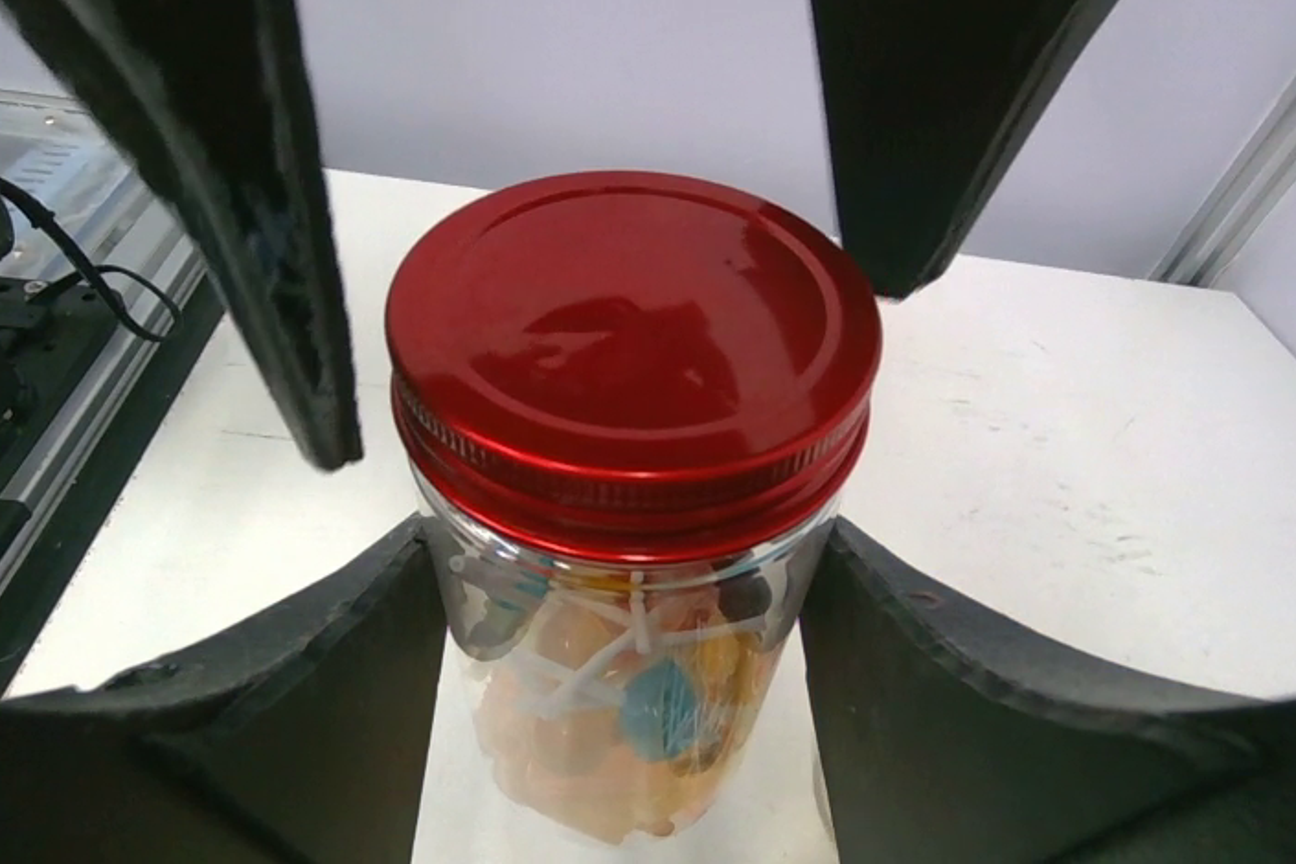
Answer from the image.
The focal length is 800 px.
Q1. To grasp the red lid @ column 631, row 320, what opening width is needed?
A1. 5.5cm, roughly.

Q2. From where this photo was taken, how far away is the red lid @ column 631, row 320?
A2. It's about 9.7cm away.

